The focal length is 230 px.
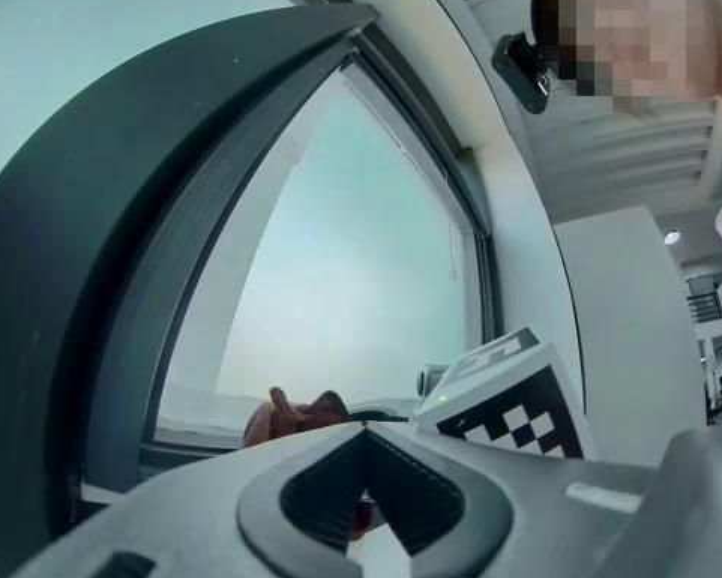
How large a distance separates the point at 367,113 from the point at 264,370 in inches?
24.91

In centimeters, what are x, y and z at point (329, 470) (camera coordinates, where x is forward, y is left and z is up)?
(6.9, 1.2, -6.7)

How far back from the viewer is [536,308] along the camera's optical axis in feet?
2.26

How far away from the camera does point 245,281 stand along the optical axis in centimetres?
22.6

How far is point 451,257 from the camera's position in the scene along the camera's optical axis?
2.424 feet

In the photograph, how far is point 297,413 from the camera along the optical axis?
0.424 ft

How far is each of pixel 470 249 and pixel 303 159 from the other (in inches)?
29.84

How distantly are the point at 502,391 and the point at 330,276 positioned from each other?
27.2 cm

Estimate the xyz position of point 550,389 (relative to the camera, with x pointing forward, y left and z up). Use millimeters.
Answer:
(67, -73, -37)

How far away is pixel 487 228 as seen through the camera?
869mm

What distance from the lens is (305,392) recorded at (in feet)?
0.81

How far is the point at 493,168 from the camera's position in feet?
3.50

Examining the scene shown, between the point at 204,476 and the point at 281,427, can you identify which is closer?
the point at 204,476

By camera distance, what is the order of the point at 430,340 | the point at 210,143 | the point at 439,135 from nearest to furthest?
the point at 210,143
the point at 430,340
the point at 439,135

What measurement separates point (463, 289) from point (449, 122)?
1.02m

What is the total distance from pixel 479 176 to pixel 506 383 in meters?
1.32

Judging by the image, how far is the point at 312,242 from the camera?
0.31m

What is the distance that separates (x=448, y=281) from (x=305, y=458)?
675 mm

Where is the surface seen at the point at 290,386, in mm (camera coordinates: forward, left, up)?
(237, 80, -110)

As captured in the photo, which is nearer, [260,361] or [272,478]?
[272,478]

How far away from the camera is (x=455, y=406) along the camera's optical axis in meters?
0.08

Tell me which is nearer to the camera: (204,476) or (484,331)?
(204,476)

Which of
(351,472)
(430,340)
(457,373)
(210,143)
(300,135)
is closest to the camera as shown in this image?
(351,472)
